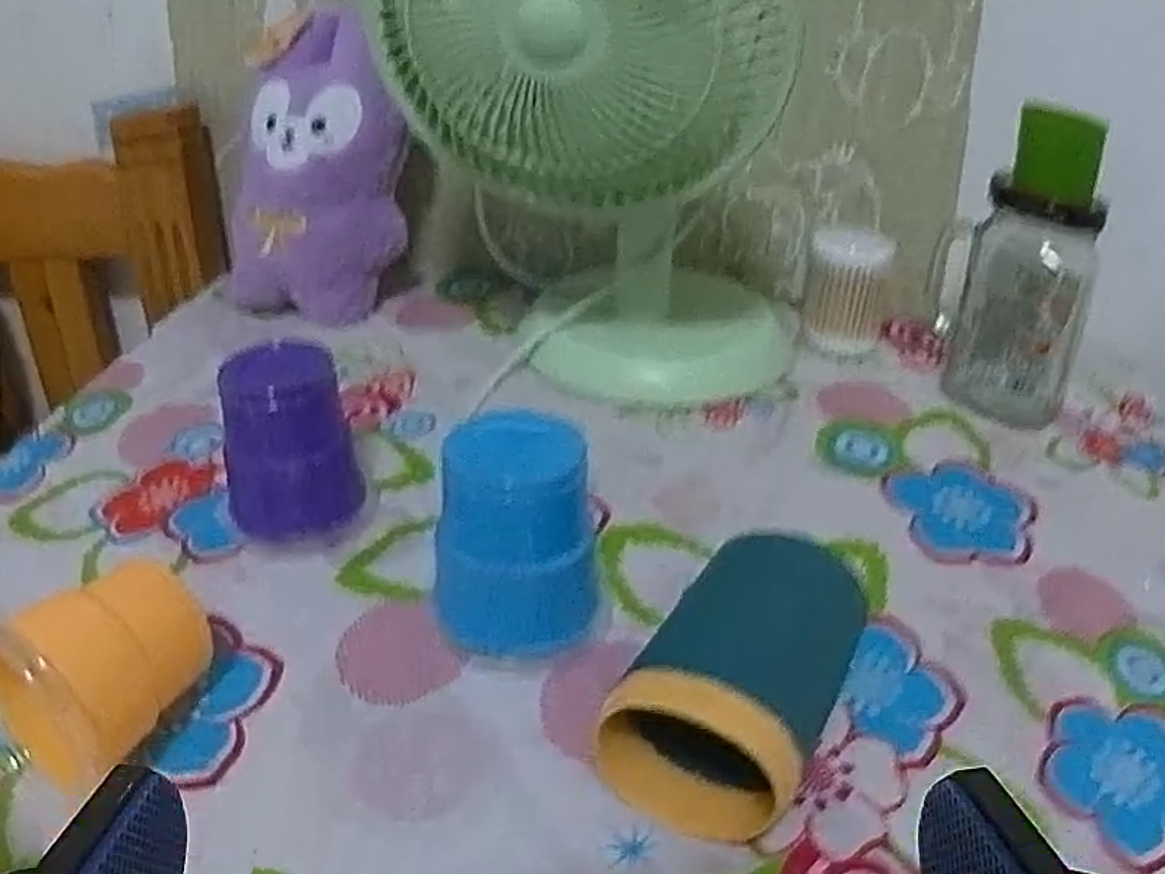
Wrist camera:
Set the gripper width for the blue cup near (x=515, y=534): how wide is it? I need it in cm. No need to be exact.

6 cm.

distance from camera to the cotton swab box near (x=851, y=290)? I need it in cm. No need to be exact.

53 cm.

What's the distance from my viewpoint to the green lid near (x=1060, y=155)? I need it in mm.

405 mm.

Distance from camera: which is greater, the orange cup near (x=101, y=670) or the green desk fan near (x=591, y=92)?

The green desk fan.

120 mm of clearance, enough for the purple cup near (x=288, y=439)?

Yes.

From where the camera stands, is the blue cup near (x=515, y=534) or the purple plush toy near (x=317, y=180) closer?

The blue cup.

